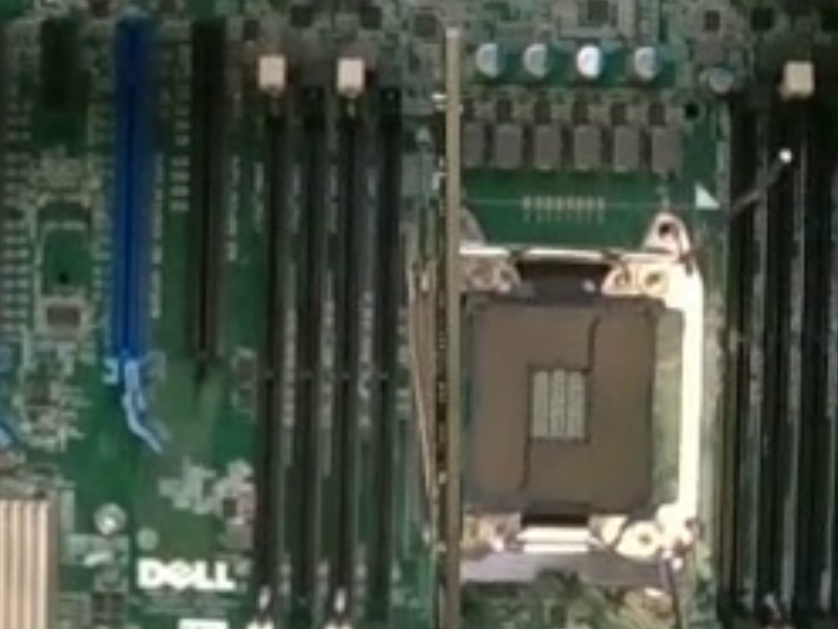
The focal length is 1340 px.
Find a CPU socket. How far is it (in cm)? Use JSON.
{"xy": [579, 336], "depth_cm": 36.4}
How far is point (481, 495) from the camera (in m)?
0.36
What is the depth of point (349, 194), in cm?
36.5
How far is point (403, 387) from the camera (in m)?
0.36
